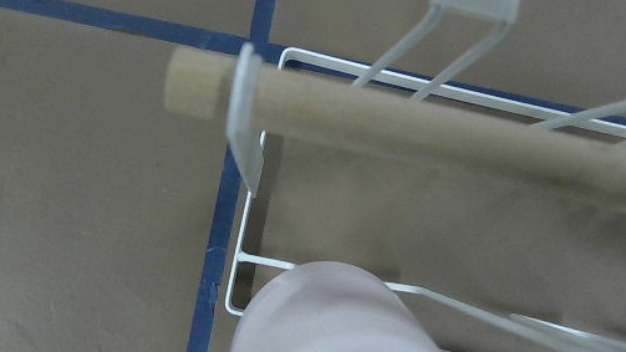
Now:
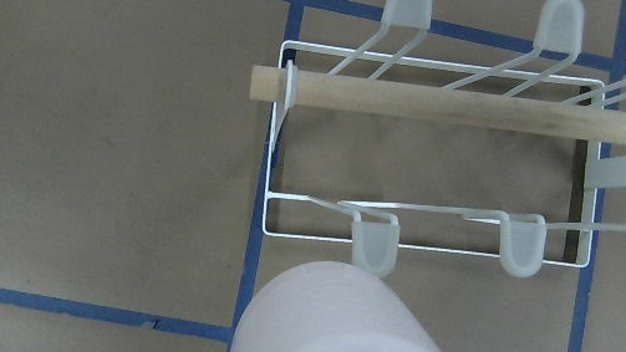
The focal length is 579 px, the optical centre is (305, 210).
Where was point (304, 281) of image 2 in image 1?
moved
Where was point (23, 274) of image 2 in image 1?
out of view
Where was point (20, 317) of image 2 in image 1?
out of view
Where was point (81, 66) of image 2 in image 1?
out of view
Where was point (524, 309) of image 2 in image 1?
out of view
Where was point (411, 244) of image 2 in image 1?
out of view
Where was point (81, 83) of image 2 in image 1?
out of view
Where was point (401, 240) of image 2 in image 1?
out of view
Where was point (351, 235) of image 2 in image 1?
out of view
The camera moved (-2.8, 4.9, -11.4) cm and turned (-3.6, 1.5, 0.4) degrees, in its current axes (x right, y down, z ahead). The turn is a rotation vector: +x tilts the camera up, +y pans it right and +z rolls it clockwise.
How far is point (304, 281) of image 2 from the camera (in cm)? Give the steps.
In image 1: it moved, so can't triangulate
Depth ≈ 18.2 cm
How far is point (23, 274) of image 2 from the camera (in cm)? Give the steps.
In image 1: out of view, so can't triangulate
Depth ≈ 38.3 cm
